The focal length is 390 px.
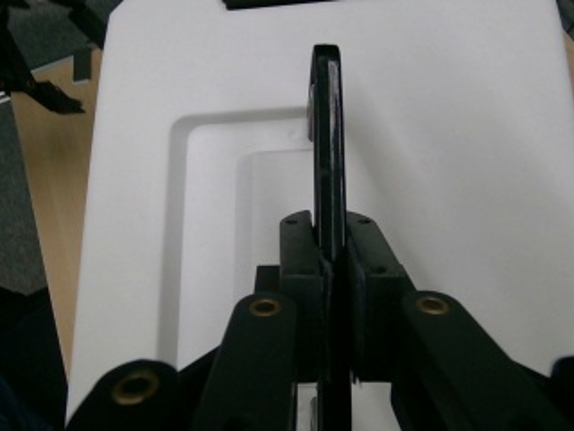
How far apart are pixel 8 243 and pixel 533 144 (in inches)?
51.84

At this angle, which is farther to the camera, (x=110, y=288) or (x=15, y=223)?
(x=15, y=223)

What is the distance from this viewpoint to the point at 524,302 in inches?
5.88

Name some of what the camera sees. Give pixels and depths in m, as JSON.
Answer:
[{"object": "thin handle", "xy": [325, 135], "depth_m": 0.095}]

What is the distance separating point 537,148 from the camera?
0.166m

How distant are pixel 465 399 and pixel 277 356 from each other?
26mm

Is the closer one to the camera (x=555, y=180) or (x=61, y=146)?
(x=555, y=180)

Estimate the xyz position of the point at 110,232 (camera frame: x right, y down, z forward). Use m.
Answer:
(-0.081, 0.008, 0.180)

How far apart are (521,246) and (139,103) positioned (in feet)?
0.609

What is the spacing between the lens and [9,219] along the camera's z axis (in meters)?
1.138

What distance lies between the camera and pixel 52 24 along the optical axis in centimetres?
129.4

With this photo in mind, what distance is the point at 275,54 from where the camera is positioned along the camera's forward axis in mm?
190

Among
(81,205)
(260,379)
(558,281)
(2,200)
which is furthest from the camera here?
(2,200)

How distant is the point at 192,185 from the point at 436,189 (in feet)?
0.364

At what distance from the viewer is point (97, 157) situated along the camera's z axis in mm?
188

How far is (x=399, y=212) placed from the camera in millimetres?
167

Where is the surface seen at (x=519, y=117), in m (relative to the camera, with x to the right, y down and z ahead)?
(0.103, -0.043, 0.170)

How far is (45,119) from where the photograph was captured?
1.477ft
